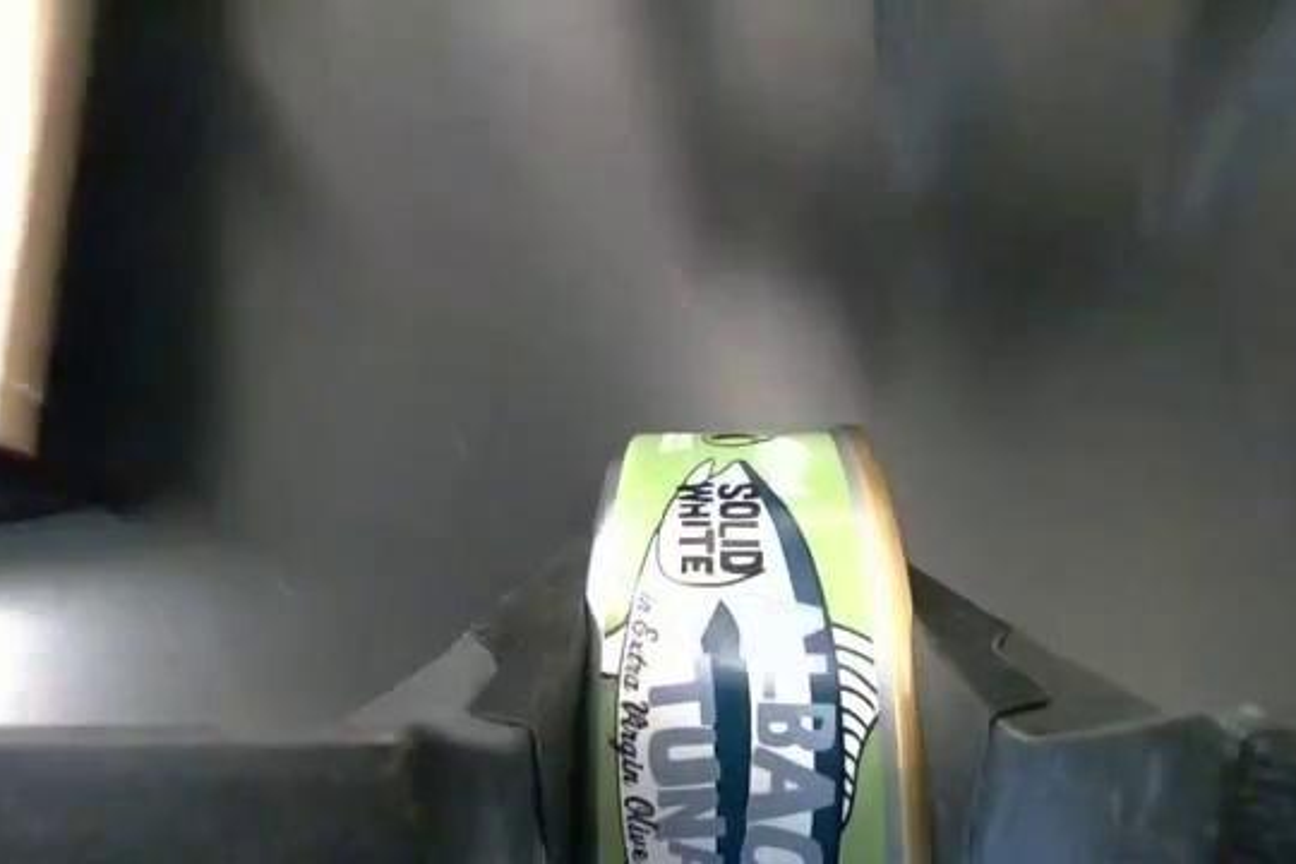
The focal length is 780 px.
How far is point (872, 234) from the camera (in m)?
0.20
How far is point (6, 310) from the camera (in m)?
0.18
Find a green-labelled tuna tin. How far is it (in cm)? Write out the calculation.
Position in the image: (747, 591)
Edge pixels: (596, 652), (908, 644)
Size in pixels = √((908 - 596)² + (652 - 644)²) = 312 px
True size ≈ 3.1 cm
Distance from the camera = focal length × true size / size in pixels = 780 × 3.1 / 312 = 7.8 cm
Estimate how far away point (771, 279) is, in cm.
19.9
